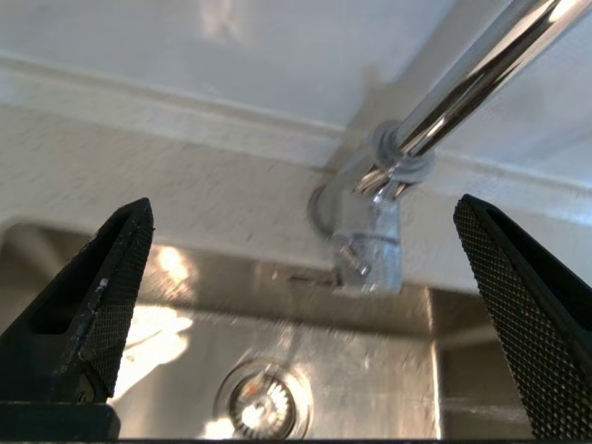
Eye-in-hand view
(1) I want to know how far the spot at pixel 286,83 is from the camera.
Solution: 11.8 in
(2) Need the farther of the spot at pixel 8,99 and the spot at pixel 194,393 from the camera.
Solution: The spot at pixel 194,393
(3) Farther one, the spot at pixel 266,395 or the spot at pixel 44,211?
Solution: The spot at pixel 266,395
(4) What distance separates the spot at pixel 591,131 from the camera?
Solution: 13.6 in
(5) How far is the spot at pixel 472,71 from where the picture was taken?
Solution: 6.6 in
(6) From the spot at pixel 44,211, how far is the spot at pixel 591,131?
Solution: 17.7 in
